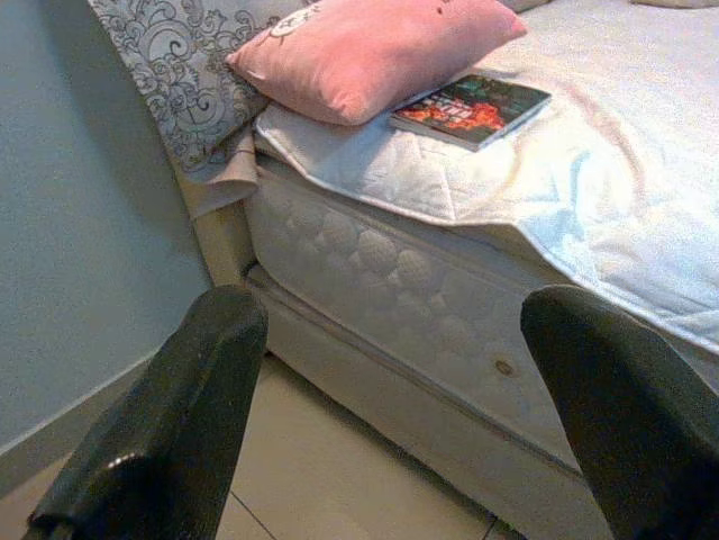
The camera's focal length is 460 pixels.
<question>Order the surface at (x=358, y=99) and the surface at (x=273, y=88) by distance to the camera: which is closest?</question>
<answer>The surface at (x=358, y=99).</answer>
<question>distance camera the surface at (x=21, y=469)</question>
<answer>About 898 mm.</answer>
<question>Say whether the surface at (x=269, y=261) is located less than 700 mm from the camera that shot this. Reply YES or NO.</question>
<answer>NO.</answer>
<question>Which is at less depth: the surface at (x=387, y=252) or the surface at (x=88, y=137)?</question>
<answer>The surface at (x=387, y=252).</answer>
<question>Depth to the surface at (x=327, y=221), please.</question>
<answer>About 678 mm.</answer>
